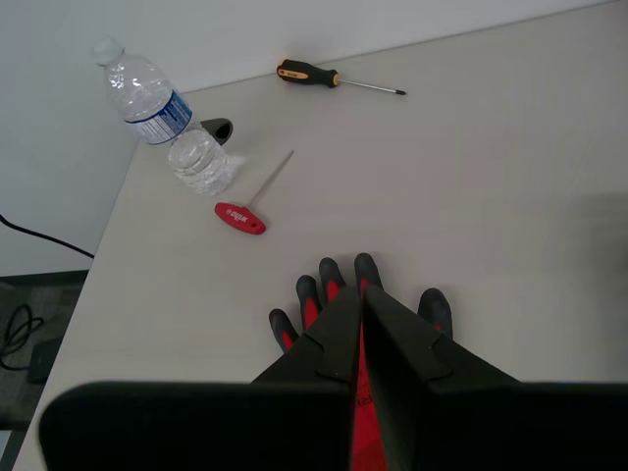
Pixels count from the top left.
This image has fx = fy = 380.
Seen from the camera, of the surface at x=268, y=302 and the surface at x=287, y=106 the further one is the surface at x=287, y=106.
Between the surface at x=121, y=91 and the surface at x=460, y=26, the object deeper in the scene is the surface at x=460, y=26.
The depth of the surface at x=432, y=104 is 0.477 metres.
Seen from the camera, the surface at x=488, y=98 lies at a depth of 0.457 metres.
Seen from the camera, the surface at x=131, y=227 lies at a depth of 0.522 metres.
